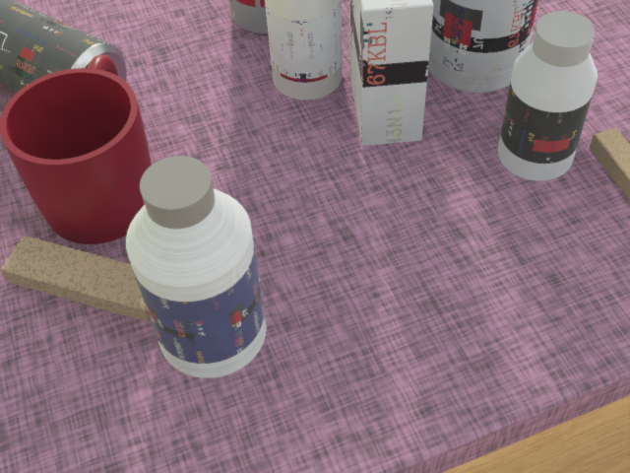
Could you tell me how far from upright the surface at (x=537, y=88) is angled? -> ~27 deg
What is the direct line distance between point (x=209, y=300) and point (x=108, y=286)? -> ~9.8 centimeters
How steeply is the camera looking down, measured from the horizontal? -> ~52 deg
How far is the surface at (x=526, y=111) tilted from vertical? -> ~0 deg
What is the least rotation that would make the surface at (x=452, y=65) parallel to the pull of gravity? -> ~1 deg
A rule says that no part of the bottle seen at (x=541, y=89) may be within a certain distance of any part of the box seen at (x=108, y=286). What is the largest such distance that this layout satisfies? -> ~21.2 centimeters
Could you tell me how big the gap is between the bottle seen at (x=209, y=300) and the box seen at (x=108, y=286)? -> ~0.5 centimeters
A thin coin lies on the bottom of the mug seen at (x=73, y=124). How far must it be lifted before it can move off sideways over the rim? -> ~6.9 centimeters
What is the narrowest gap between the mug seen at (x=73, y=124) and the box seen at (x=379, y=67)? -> ~12.6 centimeters
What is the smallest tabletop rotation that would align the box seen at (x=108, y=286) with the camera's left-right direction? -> ~19 deg
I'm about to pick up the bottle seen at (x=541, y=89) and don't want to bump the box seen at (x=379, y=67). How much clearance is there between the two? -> ~4.7 centimeters
